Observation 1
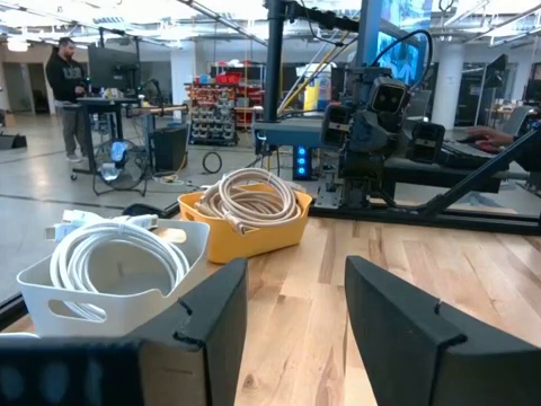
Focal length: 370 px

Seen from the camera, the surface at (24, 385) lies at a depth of 0.04 meters.
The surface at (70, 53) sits 3.51 meters from the camera.
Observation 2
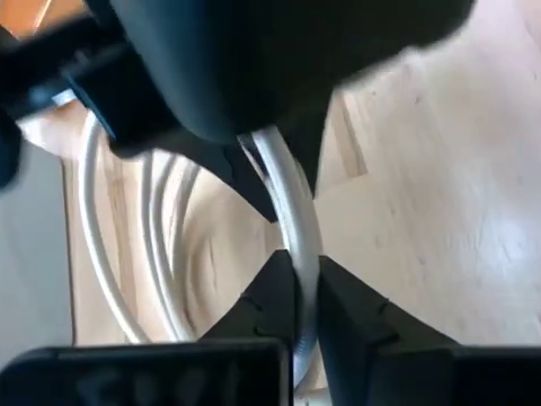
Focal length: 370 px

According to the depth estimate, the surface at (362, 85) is 0.19 meters from the camera.
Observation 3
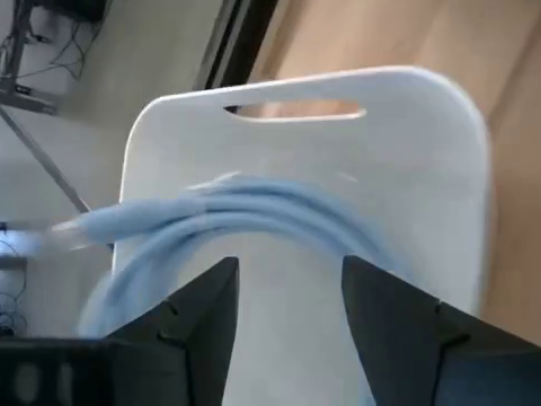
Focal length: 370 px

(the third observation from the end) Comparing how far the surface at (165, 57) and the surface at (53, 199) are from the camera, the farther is the surface at (165, 57).
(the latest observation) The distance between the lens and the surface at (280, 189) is 0.14 meters.
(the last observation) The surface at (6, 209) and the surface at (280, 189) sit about 3.51 meters from each other.
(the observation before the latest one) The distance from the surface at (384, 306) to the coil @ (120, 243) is 0.22 meters.
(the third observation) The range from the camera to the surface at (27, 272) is 2.57 meters.
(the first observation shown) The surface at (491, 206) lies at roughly 0.63 meters from the camera.
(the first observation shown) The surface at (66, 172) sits 3.67 meters from the camera.
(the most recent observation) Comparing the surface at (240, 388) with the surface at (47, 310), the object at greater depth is the surface at (47, 310).
